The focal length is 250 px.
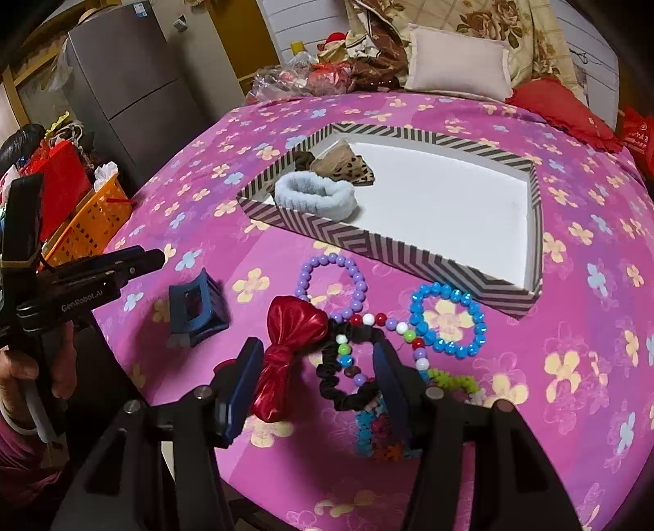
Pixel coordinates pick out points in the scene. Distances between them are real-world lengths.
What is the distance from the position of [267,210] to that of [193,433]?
0.790 ft

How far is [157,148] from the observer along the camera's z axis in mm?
1025

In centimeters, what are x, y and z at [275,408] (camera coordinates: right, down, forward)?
(-2.7, 8.5, 14.8)

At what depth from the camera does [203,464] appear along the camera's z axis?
0.05 metres

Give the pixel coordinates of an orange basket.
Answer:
(90, 217)

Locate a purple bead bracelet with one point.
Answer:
(332, 286)

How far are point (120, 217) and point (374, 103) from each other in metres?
0.70

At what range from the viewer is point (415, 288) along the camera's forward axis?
195 millimetres

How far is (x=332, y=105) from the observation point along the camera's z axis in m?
0.57

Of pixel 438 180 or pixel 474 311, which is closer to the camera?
pixel 474 311

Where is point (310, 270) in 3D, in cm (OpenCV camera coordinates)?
(-0.5, -0.8, 23.1)

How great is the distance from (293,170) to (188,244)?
186 mm

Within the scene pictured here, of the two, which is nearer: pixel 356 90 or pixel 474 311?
pixel 474 311

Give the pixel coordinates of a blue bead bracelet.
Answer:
(448, 323)

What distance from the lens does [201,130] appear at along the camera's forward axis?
48.24 inches

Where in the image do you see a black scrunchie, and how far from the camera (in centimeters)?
(348, 368), 16.8 centimeters

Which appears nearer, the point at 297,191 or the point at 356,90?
the point at 297,191

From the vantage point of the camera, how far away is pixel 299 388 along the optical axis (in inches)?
6.75

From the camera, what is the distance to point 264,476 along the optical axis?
135 mm

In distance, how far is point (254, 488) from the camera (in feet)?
0.42

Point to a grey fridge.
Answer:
[123,82]

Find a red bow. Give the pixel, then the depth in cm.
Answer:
(290,347), 16.8 cm

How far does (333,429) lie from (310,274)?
0.450 ft
